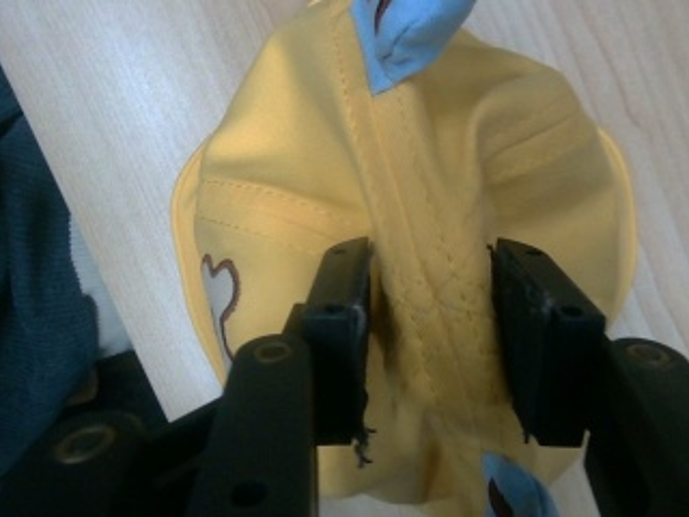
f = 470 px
Prompt: How far does the camera sit from point (113, 76)?
Response: From the viewpoint of this photo, point (113, 76) is 0.21 m away.

Prompt: How far does the camera sit from point (59, 283)?
Response: From the viewpoint of this photo, point (59, 283) is 0.27 m away.

Prompt: How far does the camera sit from point (115, 151)?
Response: From the viewpoint of this photo, point (115, 151) is 0.22 m away.

